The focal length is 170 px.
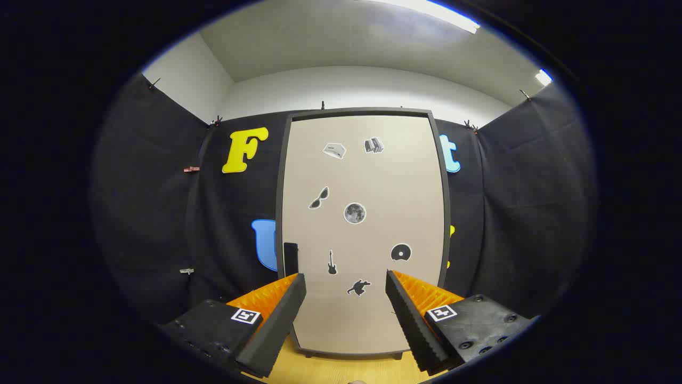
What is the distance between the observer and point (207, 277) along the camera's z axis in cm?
78.0

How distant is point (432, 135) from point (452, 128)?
0.83 meters

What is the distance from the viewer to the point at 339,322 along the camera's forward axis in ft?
1.03

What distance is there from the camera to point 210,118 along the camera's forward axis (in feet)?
3.62

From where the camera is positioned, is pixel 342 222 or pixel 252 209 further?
pixel 252 209

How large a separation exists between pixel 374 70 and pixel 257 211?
1615 mm

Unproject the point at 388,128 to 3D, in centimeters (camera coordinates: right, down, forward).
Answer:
(10.0, -18.9, 36.9)

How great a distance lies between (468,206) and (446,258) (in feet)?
2.41

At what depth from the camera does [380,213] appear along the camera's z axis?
13.49 inches

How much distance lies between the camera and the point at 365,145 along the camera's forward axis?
37.0 cm

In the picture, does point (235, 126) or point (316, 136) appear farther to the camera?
point (235, 126)

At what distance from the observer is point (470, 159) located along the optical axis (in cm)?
85.1

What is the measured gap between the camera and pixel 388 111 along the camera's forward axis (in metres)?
0.37

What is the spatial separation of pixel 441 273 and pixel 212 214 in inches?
46.42

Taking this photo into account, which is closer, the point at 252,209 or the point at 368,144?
the point at 368,144

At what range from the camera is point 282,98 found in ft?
3.77

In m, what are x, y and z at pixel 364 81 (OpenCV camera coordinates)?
(0.158, -1.118, 1.128)
